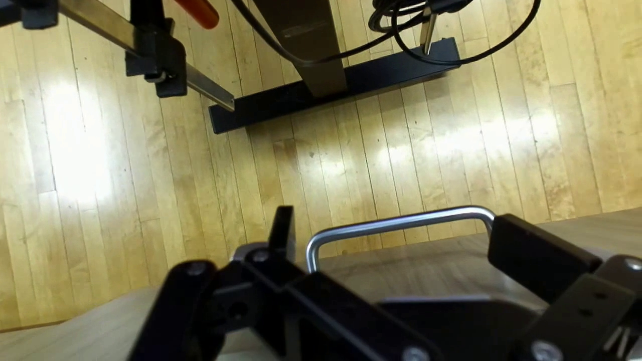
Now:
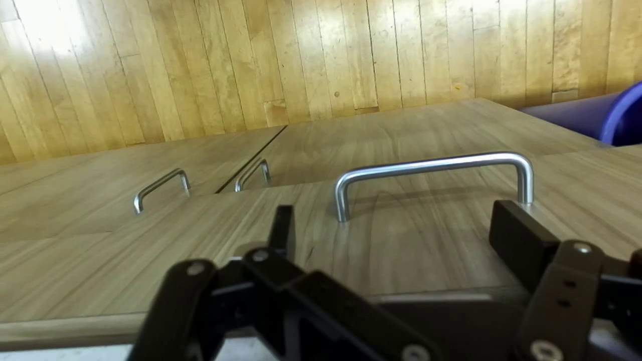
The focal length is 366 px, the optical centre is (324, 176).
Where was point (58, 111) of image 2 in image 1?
[73, 272]
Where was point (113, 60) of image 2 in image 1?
[134, 224]
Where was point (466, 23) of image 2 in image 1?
[461, 186]
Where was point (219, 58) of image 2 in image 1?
[232, 221]
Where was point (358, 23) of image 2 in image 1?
[361, 187]
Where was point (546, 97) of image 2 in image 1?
hidden
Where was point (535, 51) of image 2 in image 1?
[531, 209]
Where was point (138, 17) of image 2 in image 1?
[161, 187]
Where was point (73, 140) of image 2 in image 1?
[82, 301]
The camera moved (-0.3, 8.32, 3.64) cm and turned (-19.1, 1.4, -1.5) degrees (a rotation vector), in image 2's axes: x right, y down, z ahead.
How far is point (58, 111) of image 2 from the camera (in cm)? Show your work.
In image 1: (73, 272)
Lens distortion: small
With the camera's turn undone = (73, 272) rotated by (19.1, -1.4, 1.5) degrees = (66, 142)
Disparity in y = 142 - 111 = 31 px
Pixels from centre = 142 - 176 = -34 px
Depth = (focal length * move down - pixels from centre * move ahead) / disparity = (366 * 8.32 - (-34) * 3.64) / 31 = (3045.12 - (-123.76)) / 31 = 3168.88 / 31 = 102.2 cm
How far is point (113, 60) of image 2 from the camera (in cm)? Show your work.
In image 1: (134, 224)
Lens distortion: small
With the camera's turn undone = (134, 224) rotated by (19.1, -1.4, 1.5) degrees = (120, 95)
Disparity in y = 95 - 60 = 35 px
Pixels from centre = 95 - 176 = -81 px
Depth = (focal length * move down - pixels from centre * move ahead) / disparity = (366 * 8.32 - (-81) * 3.64) / 35 = (3045.12 - (-294.84)) / 35 = 3339.96 / 35 = 95.4 cm
